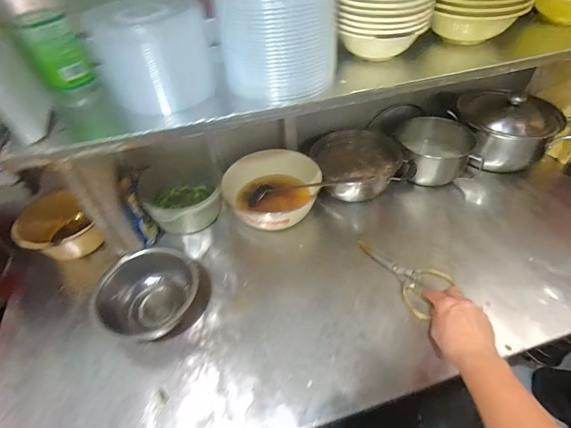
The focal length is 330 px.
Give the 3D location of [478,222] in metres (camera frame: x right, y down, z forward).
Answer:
(0.386, 0.017, 0.656)

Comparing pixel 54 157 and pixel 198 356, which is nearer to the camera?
pixel 54 157

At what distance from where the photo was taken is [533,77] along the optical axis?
0.78 meters

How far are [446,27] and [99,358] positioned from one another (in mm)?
773

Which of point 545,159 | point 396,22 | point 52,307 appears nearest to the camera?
point 396,22

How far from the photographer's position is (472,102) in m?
0.74

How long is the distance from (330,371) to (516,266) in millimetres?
380

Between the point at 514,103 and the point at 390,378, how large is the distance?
62.0 centimetres

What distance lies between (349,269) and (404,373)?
18.7cm

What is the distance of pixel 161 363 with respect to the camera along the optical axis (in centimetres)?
50.4

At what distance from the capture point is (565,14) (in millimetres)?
584

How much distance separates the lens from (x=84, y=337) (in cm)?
52.1

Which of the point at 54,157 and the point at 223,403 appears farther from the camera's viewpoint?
the point at 223,403

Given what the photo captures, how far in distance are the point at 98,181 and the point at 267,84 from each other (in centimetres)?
29.7

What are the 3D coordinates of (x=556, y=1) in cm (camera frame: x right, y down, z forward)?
(47.6, -37.4, 57.6)

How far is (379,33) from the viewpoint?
50.8 centimetres

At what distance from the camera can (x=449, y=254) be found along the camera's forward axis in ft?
1.95

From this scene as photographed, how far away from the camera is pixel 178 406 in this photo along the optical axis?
0.46 m

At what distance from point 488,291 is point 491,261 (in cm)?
6.4

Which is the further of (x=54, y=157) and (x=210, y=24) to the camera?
(x=210, y=24)

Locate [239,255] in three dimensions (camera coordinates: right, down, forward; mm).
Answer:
(-91, 83, 649)

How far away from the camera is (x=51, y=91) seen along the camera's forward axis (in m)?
0.45

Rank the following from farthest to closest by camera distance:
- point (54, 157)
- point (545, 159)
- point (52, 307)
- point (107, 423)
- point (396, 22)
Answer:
point (545, 159), point (52, 307), point (396, 22), point (107, 423), point (54, 157)
